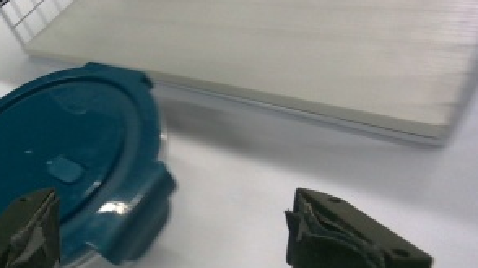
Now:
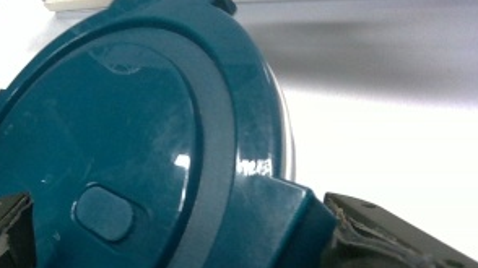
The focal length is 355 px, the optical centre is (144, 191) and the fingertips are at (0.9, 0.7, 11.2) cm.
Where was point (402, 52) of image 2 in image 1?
[236, 130]
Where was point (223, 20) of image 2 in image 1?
[144, 90]
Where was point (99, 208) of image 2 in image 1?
[63, 167]
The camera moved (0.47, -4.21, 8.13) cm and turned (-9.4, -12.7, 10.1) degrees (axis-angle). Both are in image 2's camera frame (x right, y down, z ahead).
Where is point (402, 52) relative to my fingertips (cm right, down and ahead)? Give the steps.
In image 1: (236, 130)
Lens distortion: small
Corrected for the turn = (236, 130) rotated by (9.4, 12.7, -10.1) degrees = (314, 34)
Shift in x = 314 - 402 = -88 px
Pixels from centre = 314 - 144 = 170 px
Depth = (focal length * move right - pixels from centre * move ahead) / shift = (355 * 0.47 - 170 * 8.13) / (-88) = (166.85 - 1382.1) / (-88) = -1215.25 / (-88) = 13.8 cm
Right of the camera ≈ 10.2 cm
Down from the camera ≈ -5.5 cm
Offset = (right, down, depth) - fingertips = (10.2, -5.5, 13.8) - (0.9, 0.7, 11.2) = (9.3, -6.2, 2.6) cm
If I closed now, would that point be between the fingertips? no
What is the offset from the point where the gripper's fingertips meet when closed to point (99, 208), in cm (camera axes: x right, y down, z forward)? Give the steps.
In image 1: (63, 167)
Lens distortion: small
Corrected for the turn = (63, 167) rotated by (9.4, 12.7, -10.1) degrees = (134, 117)
Shift in y = 117 - 208 = -91 px
Pixels from centre = 117 - 191 = -74 px
Depth = (focal length * move down - pixels from centre * move ahead) / shift = (355 * (-4.21) - (-74) * 8.13) / (-91) = (-1494.55 - (-601.62)) / (-91) = -892.93 / (-91) = 9.8 cm
Right of the camera = (x - centre x) * depth / focal length = (99 - 144) * 9.8 / 355 = -1.2 cm
Down from the camera = (y - centre y) * depth / focal length = (208 - 191) * 9.8 / 355 = 0.5 cm
Offset = (right, down, depth) - fingertips = (-1.2, 0.5, 9.8) - (0.9, 0.7, 11.2) = (-2.1, -0.2, -1.4) cm
If I closed now, would that point be between the fingertips? maybe
